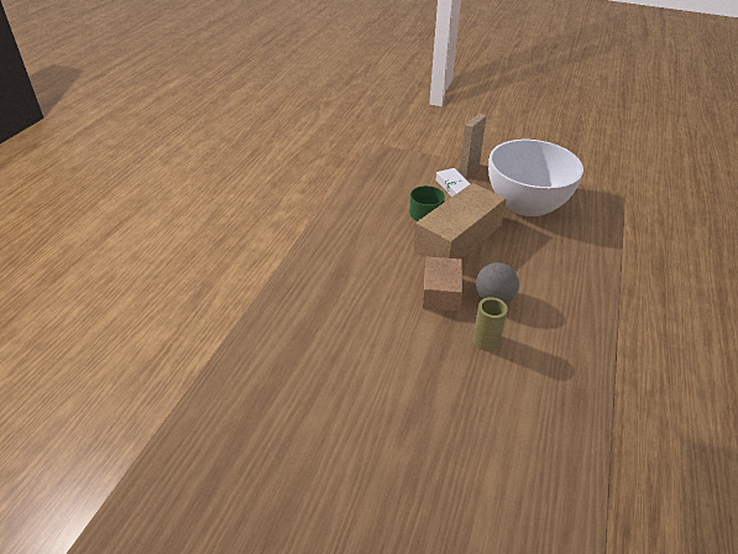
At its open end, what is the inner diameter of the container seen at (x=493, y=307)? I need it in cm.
3.2 centimetres.

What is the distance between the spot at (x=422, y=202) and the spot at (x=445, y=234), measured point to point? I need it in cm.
18.5 centimetres.

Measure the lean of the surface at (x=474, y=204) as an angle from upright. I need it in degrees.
90°.

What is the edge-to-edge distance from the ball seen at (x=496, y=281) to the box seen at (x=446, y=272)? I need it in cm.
2.3 centimetres.

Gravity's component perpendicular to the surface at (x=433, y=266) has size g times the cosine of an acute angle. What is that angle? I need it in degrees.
1°.

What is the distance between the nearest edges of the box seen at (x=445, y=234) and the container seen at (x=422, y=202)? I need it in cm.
2.1 centimetres.

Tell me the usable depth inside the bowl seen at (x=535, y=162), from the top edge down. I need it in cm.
9.0 centimetres.

